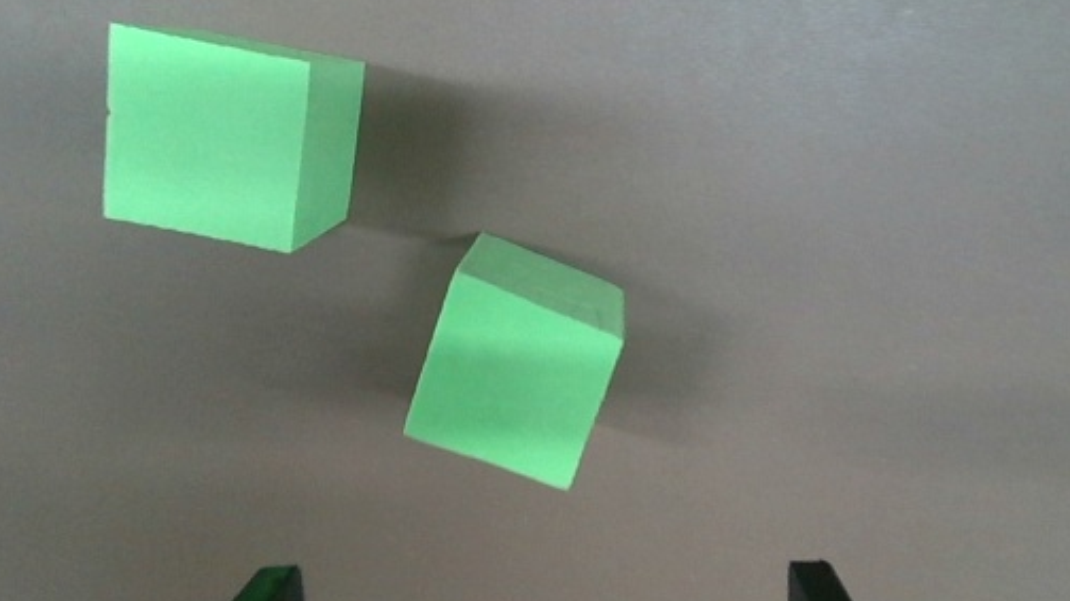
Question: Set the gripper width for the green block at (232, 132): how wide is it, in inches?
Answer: I'd say 3.1 in.

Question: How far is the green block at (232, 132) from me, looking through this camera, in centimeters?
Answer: Estimated at 25.0 cm.

